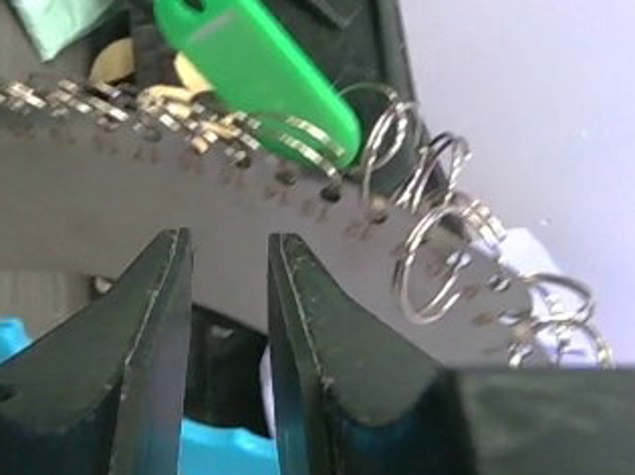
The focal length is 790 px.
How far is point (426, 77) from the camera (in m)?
0.832
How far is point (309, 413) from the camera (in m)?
0.082
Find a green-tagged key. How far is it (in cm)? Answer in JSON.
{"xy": [212, 15], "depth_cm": 14.9}
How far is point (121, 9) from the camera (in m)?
0.679
